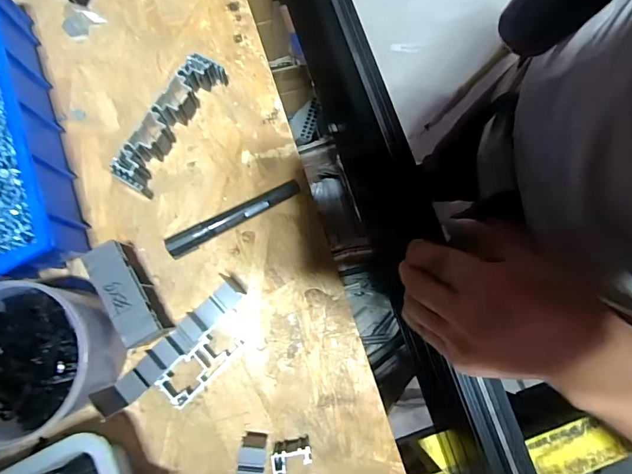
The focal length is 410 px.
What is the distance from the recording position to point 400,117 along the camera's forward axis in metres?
1.61

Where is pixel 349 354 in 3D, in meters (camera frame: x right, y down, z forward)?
(0.032, 0.110, 0.396)

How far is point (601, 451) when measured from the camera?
1.324ft

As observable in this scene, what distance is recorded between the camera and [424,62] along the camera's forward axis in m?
1.54

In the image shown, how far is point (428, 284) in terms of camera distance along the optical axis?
11.47 inches

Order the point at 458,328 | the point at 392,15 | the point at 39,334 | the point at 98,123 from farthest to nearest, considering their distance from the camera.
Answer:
the point at 392,15 → the point at 98,123 → the point at 39,334 → the point at 458,328

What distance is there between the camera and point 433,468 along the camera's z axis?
402mm

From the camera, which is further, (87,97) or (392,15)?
(392,15)

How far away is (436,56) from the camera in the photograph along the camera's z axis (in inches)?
60.54

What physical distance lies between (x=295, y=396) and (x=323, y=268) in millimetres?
122

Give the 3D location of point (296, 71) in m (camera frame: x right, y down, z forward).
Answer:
(-0.045, -0.377, 0.920)

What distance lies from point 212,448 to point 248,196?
0.24 metres

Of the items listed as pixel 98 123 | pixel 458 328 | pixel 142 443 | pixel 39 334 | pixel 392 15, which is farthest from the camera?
pixel 392 15

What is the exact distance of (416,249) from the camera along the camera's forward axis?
31.0 centimetres

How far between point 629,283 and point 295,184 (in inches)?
11.24

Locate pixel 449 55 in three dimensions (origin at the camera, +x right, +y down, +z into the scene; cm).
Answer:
(50.5, -68.8, 154.2)

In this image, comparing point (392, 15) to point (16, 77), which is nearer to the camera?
point (16, 77)

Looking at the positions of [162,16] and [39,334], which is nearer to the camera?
[39,334]

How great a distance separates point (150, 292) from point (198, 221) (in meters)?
0.08

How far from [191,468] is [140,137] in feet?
1.02

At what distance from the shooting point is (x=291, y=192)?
0.41 metres

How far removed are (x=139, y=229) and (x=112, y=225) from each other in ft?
0.10

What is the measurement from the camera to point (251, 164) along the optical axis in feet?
1.40
